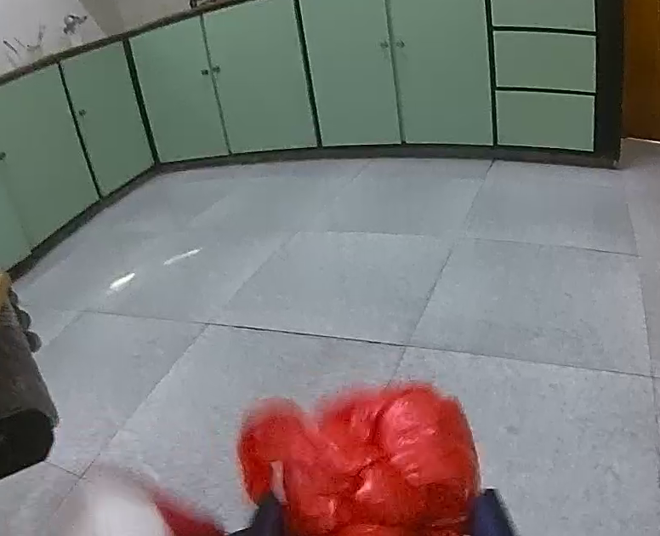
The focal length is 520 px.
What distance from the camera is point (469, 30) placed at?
67.03 inches

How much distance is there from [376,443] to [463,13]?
1.90 m

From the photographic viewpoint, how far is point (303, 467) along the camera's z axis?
0.347 feet

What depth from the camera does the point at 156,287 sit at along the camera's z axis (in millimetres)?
1458

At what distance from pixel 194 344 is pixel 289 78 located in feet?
4.40

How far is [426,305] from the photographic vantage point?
113.3 centimetres

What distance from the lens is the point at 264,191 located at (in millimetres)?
1977

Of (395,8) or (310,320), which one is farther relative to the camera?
(395,8)

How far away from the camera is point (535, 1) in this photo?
1.54 meters

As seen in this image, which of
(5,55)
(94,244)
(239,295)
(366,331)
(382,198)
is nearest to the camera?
(366,331)

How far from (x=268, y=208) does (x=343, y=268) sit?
563 millimetres

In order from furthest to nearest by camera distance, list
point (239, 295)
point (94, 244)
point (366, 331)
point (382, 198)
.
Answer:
point (94, 244)
point (382, 198)
point (239, 295)
point (366, 331)

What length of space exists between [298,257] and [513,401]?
30.29 inches

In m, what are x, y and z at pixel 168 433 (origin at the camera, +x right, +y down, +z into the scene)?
(-0.311, 0.301, 0.921)

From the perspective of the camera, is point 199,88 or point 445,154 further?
point 199,88

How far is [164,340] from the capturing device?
120.3cm

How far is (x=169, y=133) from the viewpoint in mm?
2467

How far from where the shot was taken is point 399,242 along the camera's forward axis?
142.3 cm

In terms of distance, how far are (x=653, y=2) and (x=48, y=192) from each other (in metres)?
2.67

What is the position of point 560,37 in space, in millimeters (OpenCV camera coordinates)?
(761, -843, 1574)

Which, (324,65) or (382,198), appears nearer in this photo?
(382,198)

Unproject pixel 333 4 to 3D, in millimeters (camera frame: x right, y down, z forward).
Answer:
(-7, -1030, 1847)

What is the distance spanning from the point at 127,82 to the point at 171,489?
214.0cm
